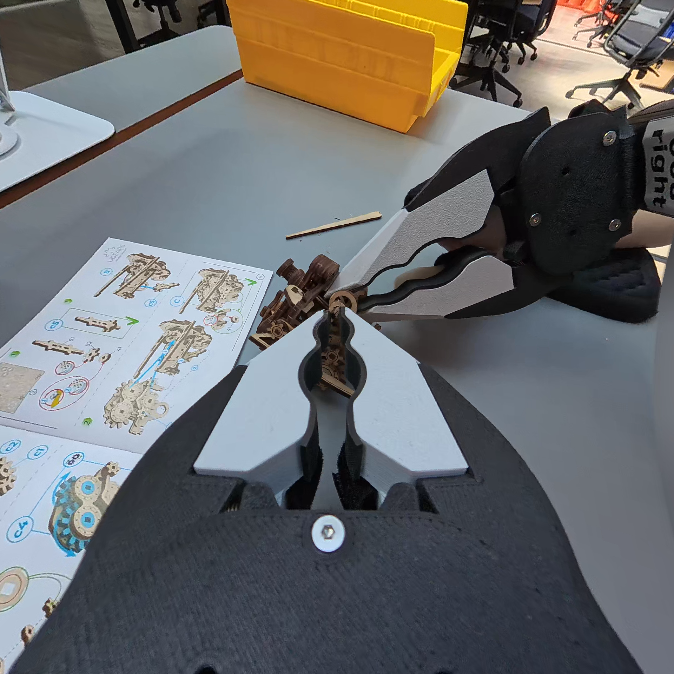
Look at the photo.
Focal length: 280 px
- pixel 420,204 camera range: 6 inches
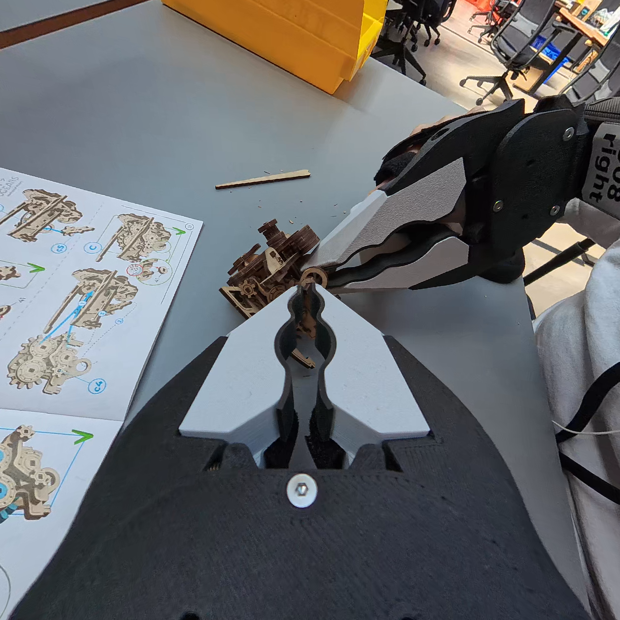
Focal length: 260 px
- pixel 202,295 camera range: 7 inches
